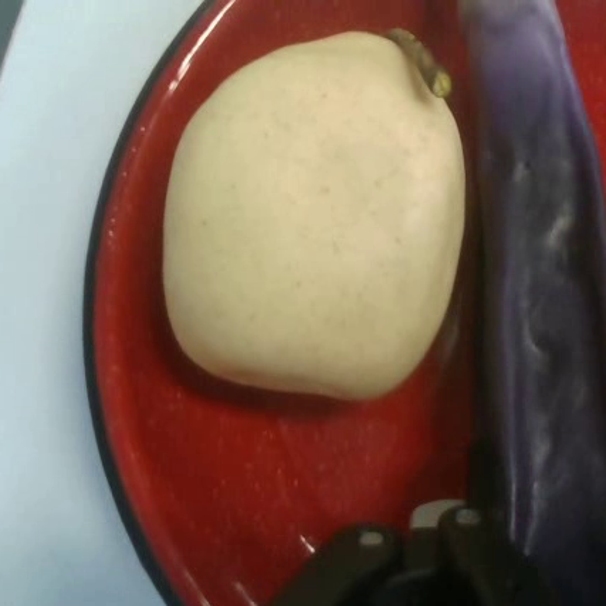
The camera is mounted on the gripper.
Prompt: Please work out how wide the pear near (315, 213) is.
Response: ~6 centimeters

Prompt: Depth of the eggplant near (551, 311) from the viewer?
Response: ~17 centimeters

